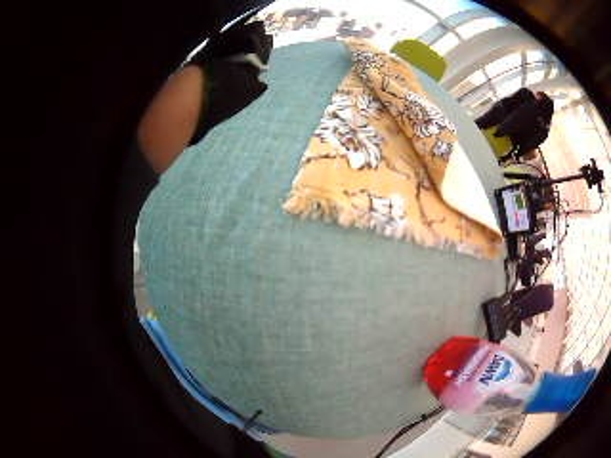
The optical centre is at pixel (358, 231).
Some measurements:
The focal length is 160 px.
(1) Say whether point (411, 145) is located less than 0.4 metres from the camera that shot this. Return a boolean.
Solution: true
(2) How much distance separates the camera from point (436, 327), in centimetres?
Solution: 15.0 centimetres
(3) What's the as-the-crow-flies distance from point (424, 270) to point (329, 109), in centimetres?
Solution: 19.8 centimetres
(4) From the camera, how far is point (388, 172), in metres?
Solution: 0.148 metres
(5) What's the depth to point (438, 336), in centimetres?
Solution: 15.0 centimetres
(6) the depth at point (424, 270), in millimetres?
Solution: 153 millimetres
